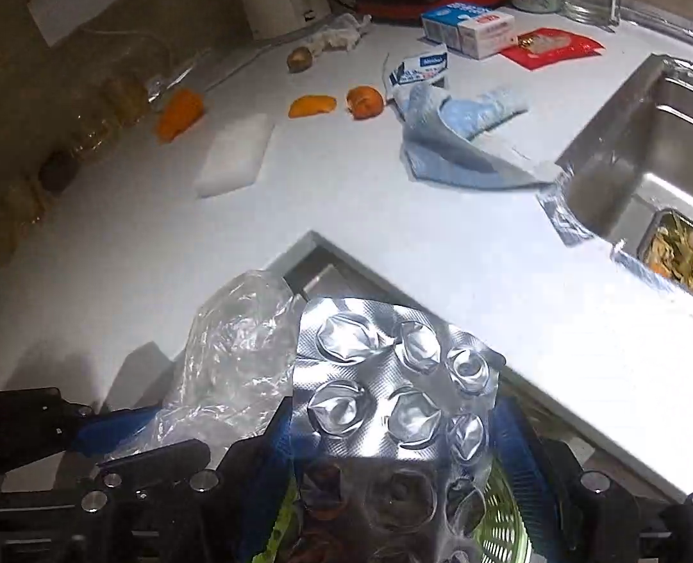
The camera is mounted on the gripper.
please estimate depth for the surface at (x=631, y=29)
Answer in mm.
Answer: The depth of the surface at (x=631, y=29) is 374 mm.
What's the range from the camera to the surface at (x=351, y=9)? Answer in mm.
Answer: The picture puts the surface at (x=351, y=9) at a depth of 591 mm.
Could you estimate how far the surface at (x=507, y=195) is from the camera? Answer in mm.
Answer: The distance between the camera and the surface at (x=507, y=195) comes out to 247 mm.
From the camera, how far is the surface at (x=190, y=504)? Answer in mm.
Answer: Looking through the camera, the surface at (x=190, y=504) is about 68 mm away.
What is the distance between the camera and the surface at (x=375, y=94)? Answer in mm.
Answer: Relative to the camera, the surface at (x=375, y=94) sits at a depth of 338 mm.
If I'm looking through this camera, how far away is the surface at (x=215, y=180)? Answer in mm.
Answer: The camera sees the surface at (x=215, y=180) at a depth of 337 mm.
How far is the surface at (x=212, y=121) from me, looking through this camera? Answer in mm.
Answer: The camera sees the surface at (x=212, y=121) at a depth of 458 mm.
